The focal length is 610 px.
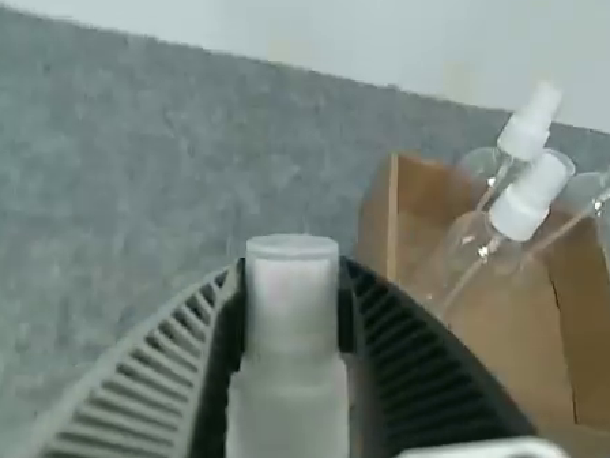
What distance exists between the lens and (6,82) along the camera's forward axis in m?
0.436

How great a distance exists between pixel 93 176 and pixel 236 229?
3.86 inches

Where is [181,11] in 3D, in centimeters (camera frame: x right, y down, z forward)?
(-10.2, -17.9, 50.4)

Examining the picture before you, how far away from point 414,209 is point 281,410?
1.170ft

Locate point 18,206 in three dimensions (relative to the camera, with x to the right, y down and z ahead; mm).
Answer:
(-172, -14, 377)

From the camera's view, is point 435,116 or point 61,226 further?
point 435,116

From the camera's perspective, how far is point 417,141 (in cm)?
53.3

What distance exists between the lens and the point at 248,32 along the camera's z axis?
1.711 ft

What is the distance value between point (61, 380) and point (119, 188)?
127 millimetres

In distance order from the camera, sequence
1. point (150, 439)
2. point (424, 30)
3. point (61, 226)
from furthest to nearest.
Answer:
point (424, 30) > point (61, 226) > point (150, 439)

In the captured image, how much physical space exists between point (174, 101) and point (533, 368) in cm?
32.3

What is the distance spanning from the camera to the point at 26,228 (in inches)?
14.59

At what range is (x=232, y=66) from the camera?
1.703ft

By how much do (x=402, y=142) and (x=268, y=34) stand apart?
0.148 meters

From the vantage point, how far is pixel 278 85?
1.716 ft

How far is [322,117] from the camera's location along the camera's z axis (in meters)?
0.516

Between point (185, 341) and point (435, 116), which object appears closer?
point (185, 341)

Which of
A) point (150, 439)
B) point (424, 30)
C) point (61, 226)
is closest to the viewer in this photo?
point (150, 439)

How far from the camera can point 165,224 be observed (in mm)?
398

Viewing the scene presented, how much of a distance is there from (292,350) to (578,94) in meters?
0.564

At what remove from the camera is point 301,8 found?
1.667 ft

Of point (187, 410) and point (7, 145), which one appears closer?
point (187, 410)

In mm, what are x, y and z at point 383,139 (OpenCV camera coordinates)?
(67, -77, 522)
